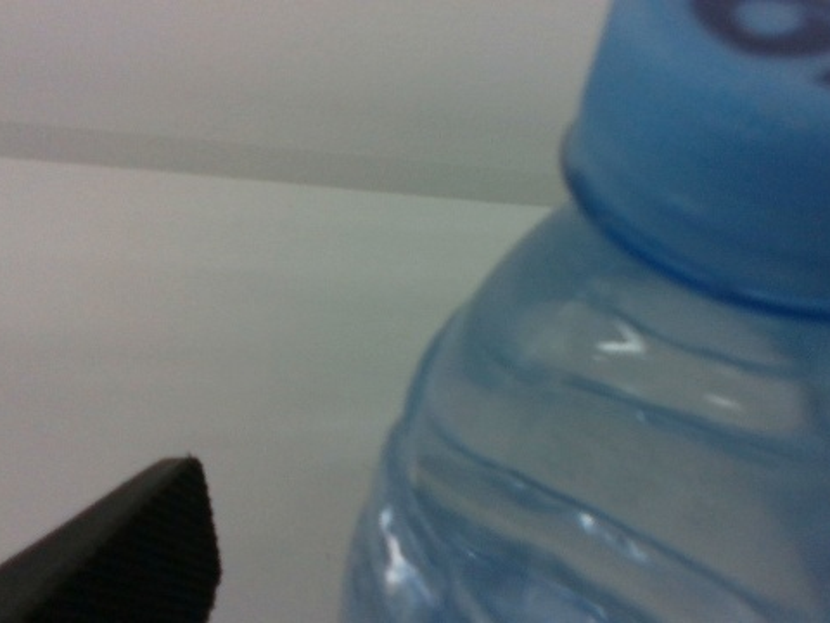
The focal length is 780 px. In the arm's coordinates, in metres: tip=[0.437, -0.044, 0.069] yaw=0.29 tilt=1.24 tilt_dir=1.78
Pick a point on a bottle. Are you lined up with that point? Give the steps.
Bottle: pixel (630, 466)
Where the gripper would land, going straight down: below the picture
Gap right in the picture ≈ 0.053 m
Gap up in the picture ≈ 0.078 m
Picture right, in the arm's axes = (cos(yaw), sin(yaw)) = (cos(0.29), sin(0.29)) = (0.958, 0.286)
Picture up, in the arm's axes = (-sin(yaw), cos(yaw)) = (-0.286, 0.958)
Move = gap right × picture right + gap up × picture up = 0.053 × (0.958, 0.286) + 0.078 × (-0.286, 0.958) = (0.028, 0.090) m
Target = tip + move = (0.437, -0.044) + (0.028, 0.090) = (0.465, 0.046) m
Distance to move = √(0.028² + 0.090²) = 0.094 m
Lined up (within 0.02 m)? 0.094 ≥ 0.02, so no
